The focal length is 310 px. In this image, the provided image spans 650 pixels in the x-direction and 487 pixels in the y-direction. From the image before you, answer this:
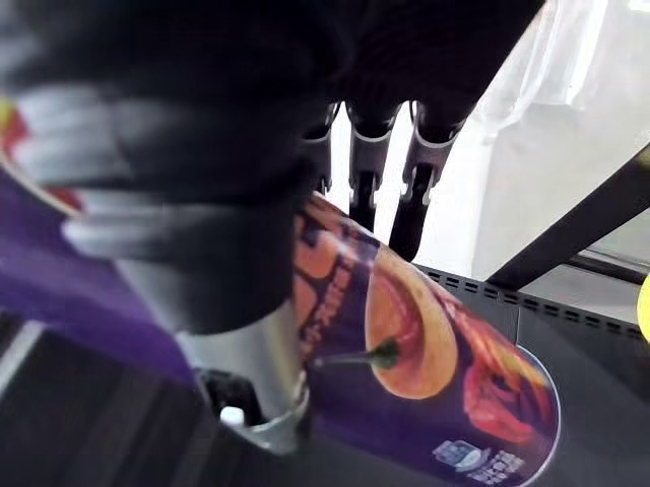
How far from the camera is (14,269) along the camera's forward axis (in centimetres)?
6.2

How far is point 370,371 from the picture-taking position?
8.5 cm

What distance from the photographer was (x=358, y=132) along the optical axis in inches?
4.71

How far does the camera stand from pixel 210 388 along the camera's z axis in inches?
2.70

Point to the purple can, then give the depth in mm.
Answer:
(427, 350), 93 mm

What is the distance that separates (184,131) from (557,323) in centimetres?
46.5

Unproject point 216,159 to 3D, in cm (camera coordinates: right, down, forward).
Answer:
(-1.5, -1.4, 4.6)

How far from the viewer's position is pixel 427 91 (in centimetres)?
7.9

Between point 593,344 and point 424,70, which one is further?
point 593,344

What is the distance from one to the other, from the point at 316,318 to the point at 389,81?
0.062 meters

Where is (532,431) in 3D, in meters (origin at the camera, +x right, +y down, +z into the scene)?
(0.075, 0.061, 0.105)

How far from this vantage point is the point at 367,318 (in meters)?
0.087

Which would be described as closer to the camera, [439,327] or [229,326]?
[229,326]

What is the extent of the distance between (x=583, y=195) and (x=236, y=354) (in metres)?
0.316

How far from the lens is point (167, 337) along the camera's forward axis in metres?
0.071

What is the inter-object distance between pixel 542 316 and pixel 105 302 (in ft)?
1.489

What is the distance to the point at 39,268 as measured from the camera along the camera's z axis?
0.209 feet

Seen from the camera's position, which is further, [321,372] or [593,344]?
[593,344]
